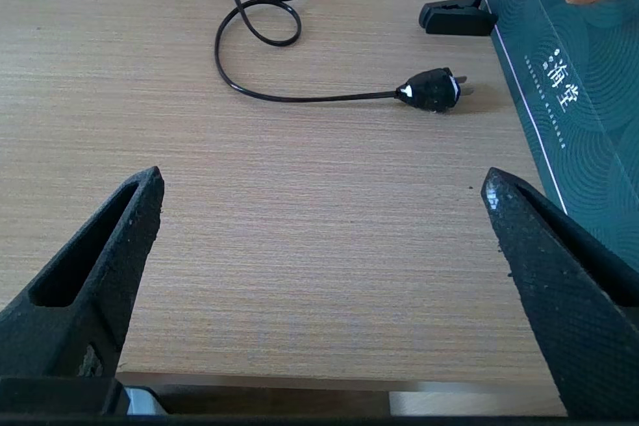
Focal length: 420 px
need width of the plug located at (432, 90)
Report lengths in m.

Approx. 0.037 meters.

What's the distance from my viewpoint to the plug located at (432, 90)? Report lengths in m.

Approx. 0.345 meters.

